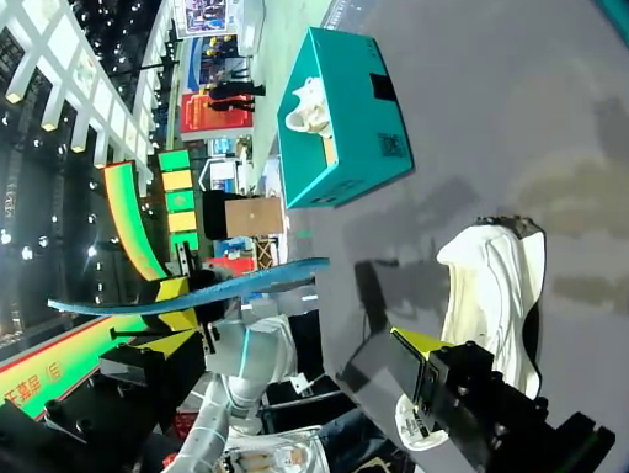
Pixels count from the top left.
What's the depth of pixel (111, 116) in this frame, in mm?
4981 mm
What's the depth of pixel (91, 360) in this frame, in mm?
3985 mm
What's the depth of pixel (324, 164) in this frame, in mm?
749 mm
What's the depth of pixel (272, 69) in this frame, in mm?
4297 mm
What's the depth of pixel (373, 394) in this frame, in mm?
587 mm
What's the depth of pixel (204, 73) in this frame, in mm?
6013 mm
